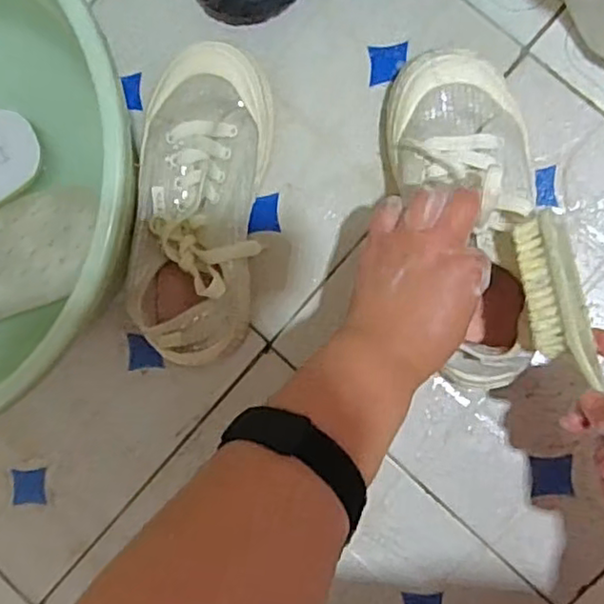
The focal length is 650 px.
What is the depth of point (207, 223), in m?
0.46
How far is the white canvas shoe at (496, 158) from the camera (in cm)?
44.9
